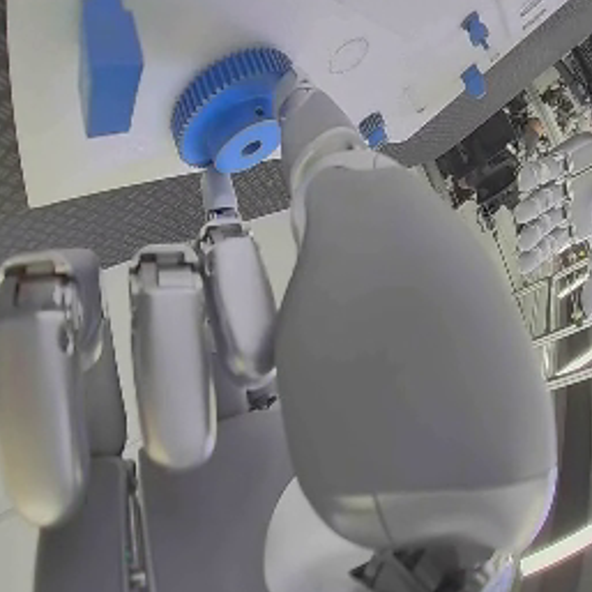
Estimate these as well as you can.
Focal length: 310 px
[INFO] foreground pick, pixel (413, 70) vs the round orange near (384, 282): No round orange in this image.
